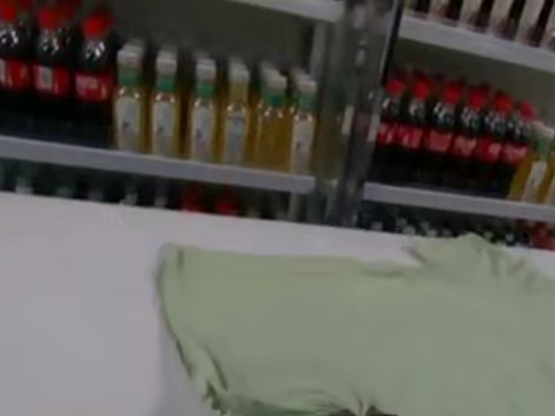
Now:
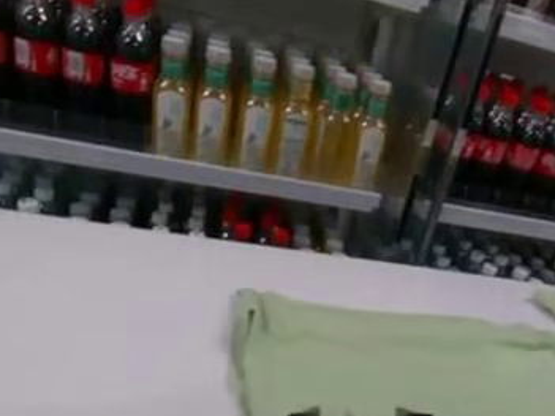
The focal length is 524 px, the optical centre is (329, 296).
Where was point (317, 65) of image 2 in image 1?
[254, 70]
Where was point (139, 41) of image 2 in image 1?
[98, 56]
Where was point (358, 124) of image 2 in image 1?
[291, 118]
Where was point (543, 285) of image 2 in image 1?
[419, 237]
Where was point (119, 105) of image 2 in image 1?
[84, 111]
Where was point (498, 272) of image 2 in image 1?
hidden
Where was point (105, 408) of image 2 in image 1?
[69, 305]
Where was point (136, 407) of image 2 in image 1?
[90, 305]
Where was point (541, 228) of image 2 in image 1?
[459, 202]
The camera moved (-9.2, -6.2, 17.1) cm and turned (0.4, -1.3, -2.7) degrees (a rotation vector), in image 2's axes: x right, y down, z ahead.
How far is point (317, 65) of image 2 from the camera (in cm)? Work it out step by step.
Same point in image 1: (254, 70)
Lens distortion: small
Corrected for the turn = (254, 70) rotated by (-0.4, 1.3, 2.7) degrees = (277, 72)
Disparity in x = 277 - 317 = -40 px
Pixels from centre = 277 - 329 = -52 px
Depth = (focal length × move right - pixels from centre × move ahead) / disparity = (524 × (-9.2) - (-52) × 17.1) / (-40) = (-4820.8 - (-889.2)) / (-40) = -3931.6 / (-40) = 98.3 cm
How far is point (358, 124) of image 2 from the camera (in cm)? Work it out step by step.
Same point in image 1: (291, 118)
Lens distortion: small
Corrected for the turn = (291, 118) rotated by (-0.4, 1.3, 2.7) degrees = (311, 121)
Disparity in x = 311 - 358 = -47 px
Pixels from centre = 311 - 329 = -18 px
Depth = (focal length × move right - pixels from centre × move ahead) / disparity = (524 × (-9.2) - (-18) × 17.1) / (-47) = (-4820.8 - (-307.8)) / (-47) = -4513 / (-47) = 96.0 cm
